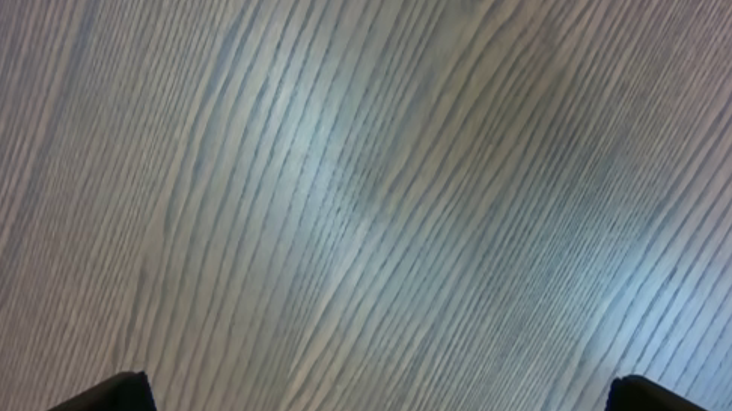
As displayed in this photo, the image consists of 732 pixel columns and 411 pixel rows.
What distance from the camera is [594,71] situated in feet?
0.94

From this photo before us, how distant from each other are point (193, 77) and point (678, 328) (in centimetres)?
34.9

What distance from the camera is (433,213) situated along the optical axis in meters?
0.31

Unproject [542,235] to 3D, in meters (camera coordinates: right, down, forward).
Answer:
(0.112, 0.019, 0.306)

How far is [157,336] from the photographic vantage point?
338 millimetres

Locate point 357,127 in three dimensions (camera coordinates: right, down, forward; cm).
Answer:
(-0.5, -4.8, 30.4)

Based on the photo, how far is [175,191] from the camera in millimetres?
319

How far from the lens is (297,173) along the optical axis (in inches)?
12.26

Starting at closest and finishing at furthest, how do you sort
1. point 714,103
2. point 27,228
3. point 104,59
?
point 714,103
point 104,59
point 27,228

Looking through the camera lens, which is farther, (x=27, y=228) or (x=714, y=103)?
(x=27, y=228)

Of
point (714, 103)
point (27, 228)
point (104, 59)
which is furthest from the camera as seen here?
point (27, 228)

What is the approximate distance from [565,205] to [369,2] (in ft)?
0.56

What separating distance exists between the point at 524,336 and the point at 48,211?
1.072 feet

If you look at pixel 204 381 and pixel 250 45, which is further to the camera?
pixel 204 381

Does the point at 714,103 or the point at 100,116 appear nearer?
the point at 714,103

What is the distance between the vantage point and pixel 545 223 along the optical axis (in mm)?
305

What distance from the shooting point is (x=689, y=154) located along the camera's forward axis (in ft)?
0.96

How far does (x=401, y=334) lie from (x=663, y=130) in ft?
0.68

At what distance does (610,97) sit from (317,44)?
179mm

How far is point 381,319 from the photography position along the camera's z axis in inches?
12.74

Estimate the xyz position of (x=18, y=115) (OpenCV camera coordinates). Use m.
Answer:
(-0.223, -0.058, 0.318)

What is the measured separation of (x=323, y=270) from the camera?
12.63 inches

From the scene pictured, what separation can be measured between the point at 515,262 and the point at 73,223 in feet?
0.96
